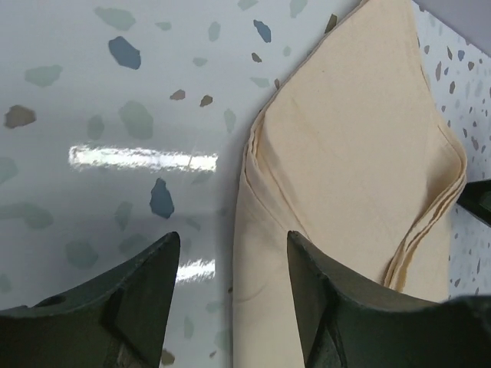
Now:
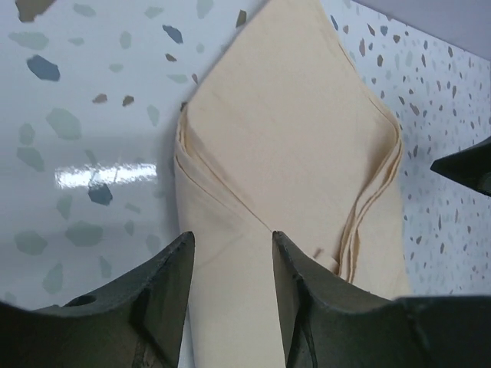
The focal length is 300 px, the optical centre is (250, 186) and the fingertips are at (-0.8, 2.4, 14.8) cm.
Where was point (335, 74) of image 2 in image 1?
[411, 96]
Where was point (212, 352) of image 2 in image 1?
out of view
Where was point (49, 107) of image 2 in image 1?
[123, 99]
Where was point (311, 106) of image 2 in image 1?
[383, 127]
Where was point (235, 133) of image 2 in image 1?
[307, 149]
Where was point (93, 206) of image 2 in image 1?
[153, 218]
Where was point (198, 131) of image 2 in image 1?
[273, 143]
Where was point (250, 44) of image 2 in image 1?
[336, 49]
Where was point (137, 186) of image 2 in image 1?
[201, 200]
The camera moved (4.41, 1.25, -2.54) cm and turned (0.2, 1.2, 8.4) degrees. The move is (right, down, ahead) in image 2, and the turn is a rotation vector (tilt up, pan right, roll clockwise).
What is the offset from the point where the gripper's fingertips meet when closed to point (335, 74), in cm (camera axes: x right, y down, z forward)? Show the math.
Match in image 1: (411, 96)
Lens distortion: small
Without the rotation = (411, 96) rotated by (-0.2, -1.2, -8.4) degrees = (388, 76)
Shift in x = 388 - 335 = 53 px
Pixels from centre = 388 - 250 = 138 px
Depth = (focal length * move right - pixels from centre * move ahead) / shift = (300 * 4.41 - 138 * (-2.54)) / 53 = (1323 - (-350.52)) / 53 = 1673.52 / 53 = 31.6 cm
Right of the camera = (x - centre x) * depth / focal length = (335 - 250) * 31.6 / 300 = 9.0 cm
Down from the camera = (y - centre y) * depth / focal length = (74 - 186) * 31.6 / 300 = -11.8 cm
Offset = (right, down, depth) - fingertips = (9.0, -11.8, 31.6) - (-0.8, 2.4, 14.8) = (9.8, -14.2, 16.8) cm
Between the fingers? no
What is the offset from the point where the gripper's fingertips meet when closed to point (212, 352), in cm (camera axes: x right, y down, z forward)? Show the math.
Match in image 1: out of view, so can't triangulate
Depth ≈ 23.2 cm
Right of the camera ≈ -3.0 cm
Down from the camera ≈ 13.0 cm
Offset = (right, down, depth) - fingertips = (-3.0, 13.0, 23.2) - (-0.8, 2.4, 14.8) = (-2.2, 10.6, 8.4) cm
Between the fingers? no
